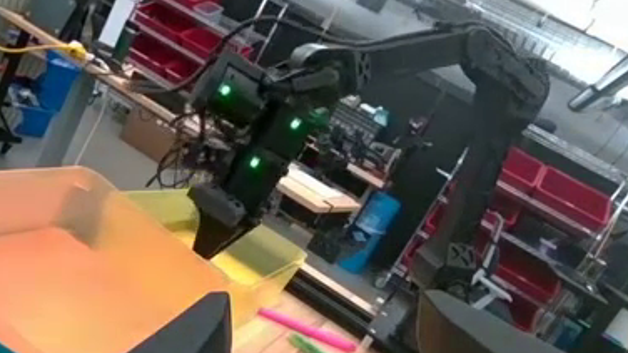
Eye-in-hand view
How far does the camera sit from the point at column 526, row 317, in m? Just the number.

4.108

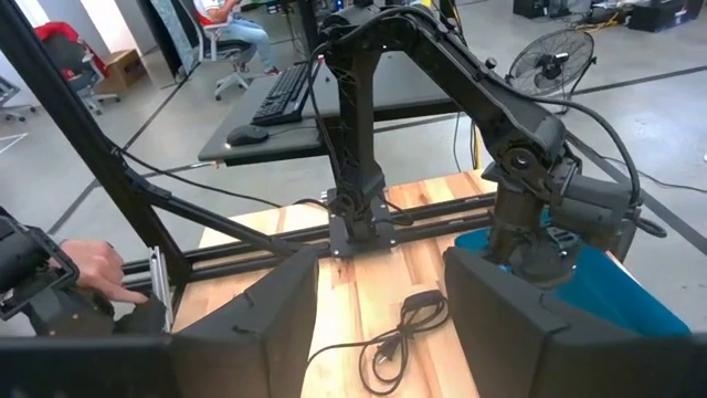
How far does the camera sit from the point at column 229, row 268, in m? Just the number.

0.706

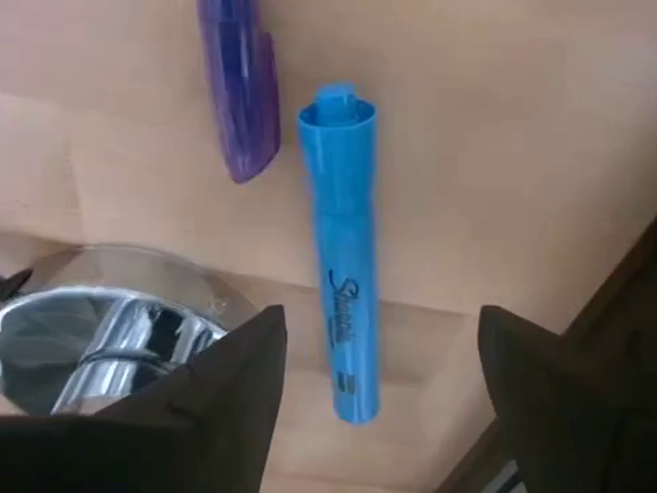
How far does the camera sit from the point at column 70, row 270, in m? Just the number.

0.137

